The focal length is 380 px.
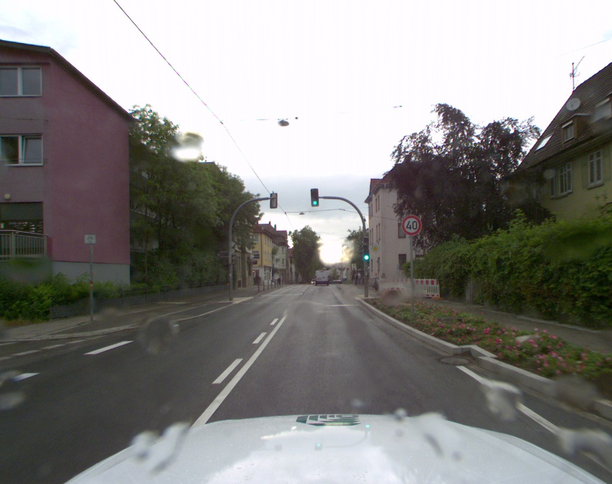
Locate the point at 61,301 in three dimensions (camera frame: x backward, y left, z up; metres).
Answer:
(-14.50, 9.04, -2.23)

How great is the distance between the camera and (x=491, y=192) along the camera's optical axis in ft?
61.8

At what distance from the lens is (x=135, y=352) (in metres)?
7.64

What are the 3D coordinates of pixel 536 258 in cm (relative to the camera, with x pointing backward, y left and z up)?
(-1021, -635, -46)

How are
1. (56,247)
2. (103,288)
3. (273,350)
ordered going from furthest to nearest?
(103,288), (56,247), (273,350)

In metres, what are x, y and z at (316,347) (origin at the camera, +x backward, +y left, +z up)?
(-7.39, -0.22, -2.05)

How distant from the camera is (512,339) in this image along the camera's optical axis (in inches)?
246

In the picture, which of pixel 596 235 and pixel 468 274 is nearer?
pixel 596 235

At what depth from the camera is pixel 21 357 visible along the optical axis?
25.0 ft

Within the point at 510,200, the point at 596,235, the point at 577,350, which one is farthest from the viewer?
the point at 510,200

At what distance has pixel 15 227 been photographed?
12994 millimetres

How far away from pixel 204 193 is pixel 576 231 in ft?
60.4

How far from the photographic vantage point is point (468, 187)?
2119 centimetres

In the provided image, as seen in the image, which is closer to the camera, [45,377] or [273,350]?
[45,377]

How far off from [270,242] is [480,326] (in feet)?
228

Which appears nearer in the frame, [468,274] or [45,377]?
[45,377]

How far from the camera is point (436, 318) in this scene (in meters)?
9.77

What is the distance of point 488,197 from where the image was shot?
18851 millimetres

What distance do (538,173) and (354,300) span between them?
13.1 meters

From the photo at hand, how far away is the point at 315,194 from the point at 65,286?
13261 mm

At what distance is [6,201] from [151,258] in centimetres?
921

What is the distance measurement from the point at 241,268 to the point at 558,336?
4424 centimetres

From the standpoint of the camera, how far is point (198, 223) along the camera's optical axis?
1151 inches
